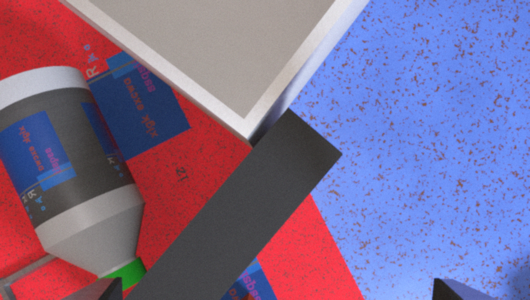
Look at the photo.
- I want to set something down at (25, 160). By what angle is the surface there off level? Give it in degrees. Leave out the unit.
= 12
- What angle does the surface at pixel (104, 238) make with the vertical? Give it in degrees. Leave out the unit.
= 48
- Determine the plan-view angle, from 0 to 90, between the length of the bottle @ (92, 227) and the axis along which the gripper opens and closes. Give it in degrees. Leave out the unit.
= 62
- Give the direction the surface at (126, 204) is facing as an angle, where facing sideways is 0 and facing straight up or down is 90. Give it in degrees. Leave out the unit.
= 30
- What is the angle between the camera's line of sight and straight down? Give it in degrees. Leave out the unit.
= 2
